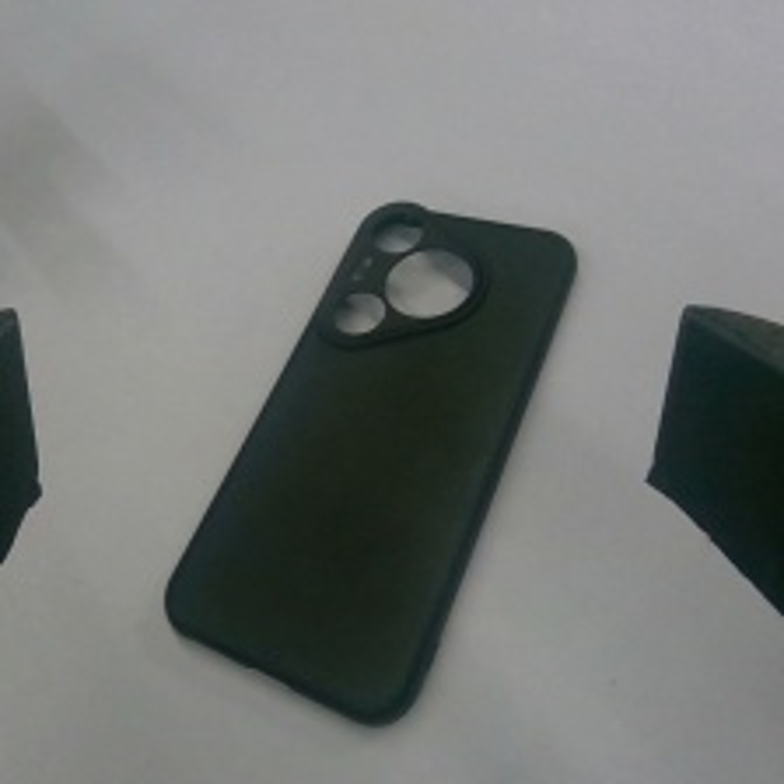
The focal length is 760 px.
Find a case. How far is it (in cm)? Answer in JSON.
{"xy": [428, 379], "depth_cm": 23.4}
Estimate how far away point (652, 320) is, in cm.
23.6
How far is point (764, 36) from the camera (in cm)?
28.8
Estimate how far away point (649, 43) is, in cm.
30.3
